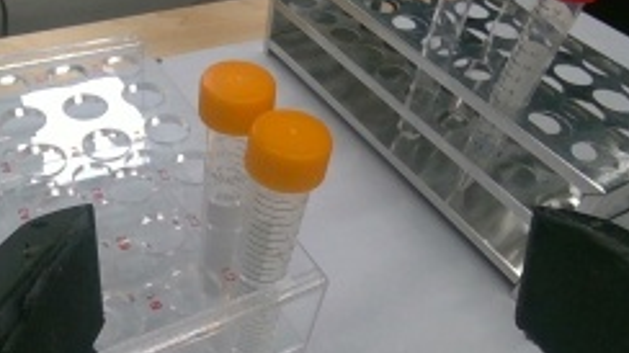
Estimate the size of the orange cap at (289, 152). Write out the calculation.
Real size ~ 2.0 cm
Opposite edges: (246, 152), (328, 152)
Size in the image = 328 - 246 = 82 px
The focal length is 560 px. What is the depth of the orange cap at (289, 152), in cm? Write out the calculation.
Depth = focal length * real size / size in the image = 560 * 2.0 / 82 = 13.7 cm
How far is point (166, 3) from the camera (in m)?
1.945
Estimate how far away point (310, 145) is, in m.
0.135
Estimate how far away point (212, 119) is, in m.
0.151
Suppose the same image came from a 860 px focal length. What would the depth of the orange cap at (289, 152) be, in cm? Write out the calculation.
Depth = focal length * real size / size in the image = 860 * 2.0 / 82 = 21.0 cm
